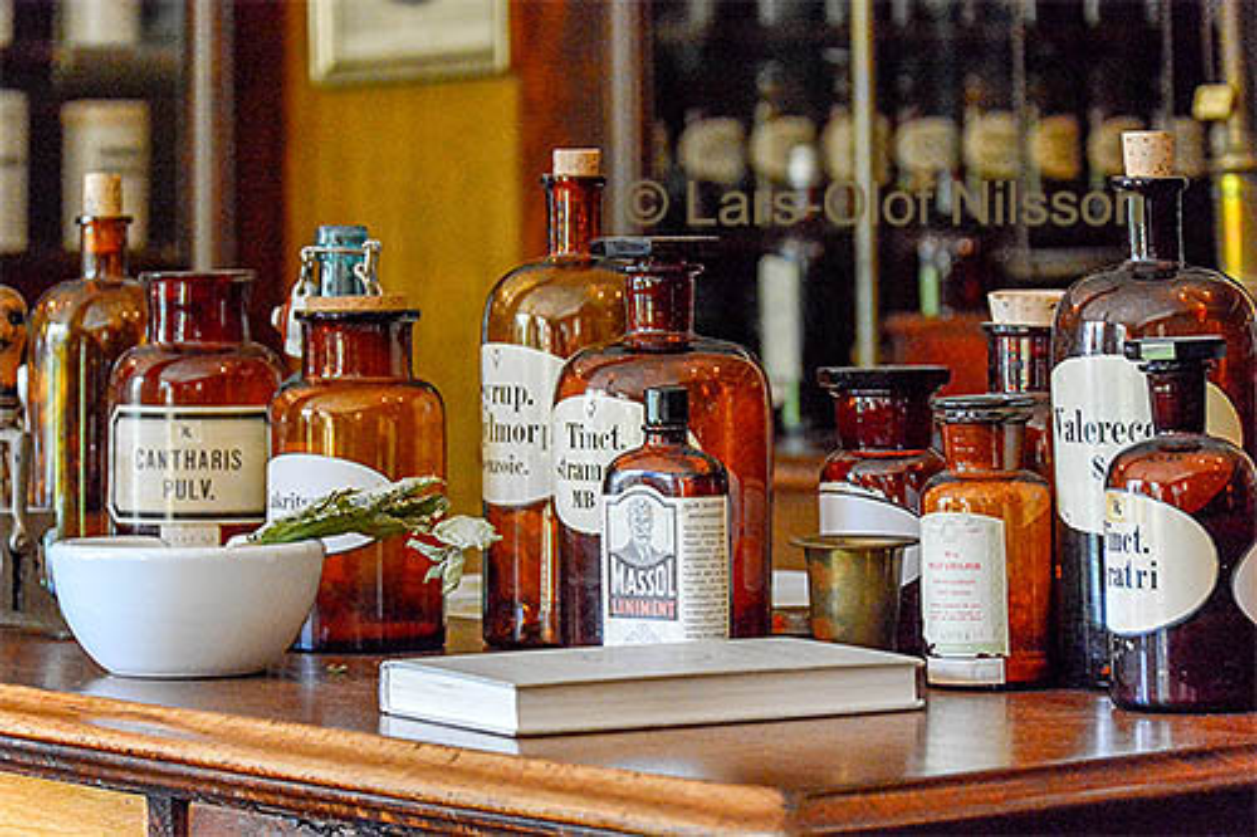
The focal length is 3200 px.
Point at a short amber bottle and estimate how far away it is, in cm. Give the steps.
Position in the image: (360, 451)
Endpoints: (348, 297), (373, 649)
Apparent size = √((373 - 348)² + (649 - 297)²) = 353 px
Actual size ≈ 18.0 cm
Distance from the camera = focal length × actual size / apparent size = 3200 × 18.0 / 353 = 163.2 cm
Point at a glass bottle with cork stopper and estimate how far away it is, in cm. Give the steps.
Position in the image: (526, 395)
Endpoints: (501, 642), (571, 149)
Apparent size = √((571 - 501)² + (642 - 149)²) = 498 px
Actual size ≈ 25.5 cm
Distance from the camera = focal length × actual size / apparent size = 3200 × 25.5 / 498 = 163.9 cm
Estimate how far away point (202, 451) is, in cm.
167.9
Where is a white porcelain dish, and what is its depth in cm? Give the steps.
Position in the image: (184, 604)
Endpoints: (59, 601), (312, 604)
Apparent size = √((312 - 59)² + (604 - 601)²) = 253 px
Actual size ≈ 12.1 cm
Distance from the camera = focal length × actual size / apparent size = 3200 × 12.1 / 253 = 153.0 cm
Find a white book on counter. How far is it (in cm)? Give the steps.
Position in the image: (647, 687)
Endpoints: (380, 692), (918, 677)
Apparent size = √((918 - 380)² + (692 - 677)²) = 538 px
Actual size ≈ 22.9 cm
Distance from the camera = focal length × actual size / apparent size = 3200 × 22.9 / 538 = 136.2 cm
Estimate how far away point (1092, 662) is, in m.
1.455
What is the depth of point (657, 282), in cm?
153.4
